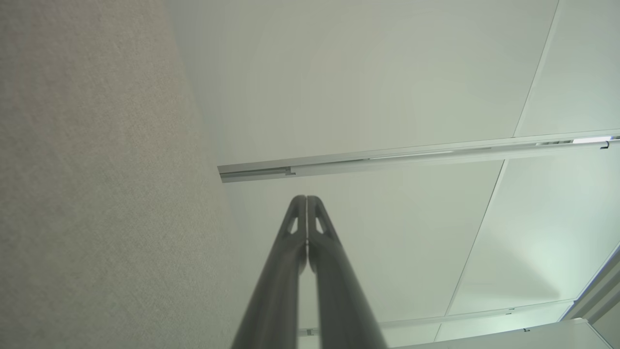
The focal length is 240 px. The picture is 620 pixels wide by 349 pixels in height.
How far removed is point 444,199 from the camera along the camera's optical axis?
2.443 ft

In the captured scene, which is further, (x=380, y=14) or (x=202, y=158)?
(x=380, y=14)

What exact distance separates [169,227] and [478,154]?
2.479ft

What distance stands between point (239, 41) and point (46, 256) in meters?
0.488

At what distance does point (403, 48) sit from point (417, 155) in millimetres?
287

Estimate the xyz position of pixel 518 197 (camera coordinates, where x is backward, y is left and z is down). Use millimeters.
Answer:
(-757, -679, 93)

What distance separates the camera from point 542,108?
24.01 inches

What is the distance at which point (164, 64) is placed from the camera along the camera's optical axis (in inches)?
11.56

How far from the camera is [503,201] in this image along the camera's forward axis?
767 millimetres

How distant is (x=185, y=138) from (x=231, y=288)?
0.279 metres

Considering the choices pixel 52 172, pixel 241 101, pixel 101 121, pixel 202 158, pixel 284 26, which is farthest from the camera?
pixel 241 101

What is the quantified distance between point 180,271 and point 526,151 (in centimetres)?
87.8

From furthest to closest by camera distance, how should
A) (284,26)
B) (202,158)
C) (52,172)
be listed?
(284,26) → (202,158) → (52,172)

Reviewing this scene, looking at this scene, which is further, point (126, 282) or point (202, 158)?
point (202, 158)

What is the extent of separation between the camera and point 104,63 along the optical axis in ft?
0.641

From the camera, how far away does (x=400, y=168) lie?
687 mm

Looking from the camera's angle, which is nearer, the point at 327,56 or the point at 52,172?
the point at 52,172

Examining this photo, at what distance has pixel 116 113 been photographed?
202mm

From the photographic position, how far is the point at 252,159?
64.8 cm

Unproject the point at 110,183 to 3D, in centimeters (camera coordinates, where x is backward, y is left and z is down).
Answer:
(-18.8, 16.1, 1.2)

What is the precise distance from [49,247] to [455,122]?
28.95 inches

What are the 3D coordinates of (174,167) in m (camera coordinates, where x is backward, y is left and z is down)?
(-0.283, 0.162, -0.002)

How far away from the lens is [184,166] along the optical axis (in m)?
0.309
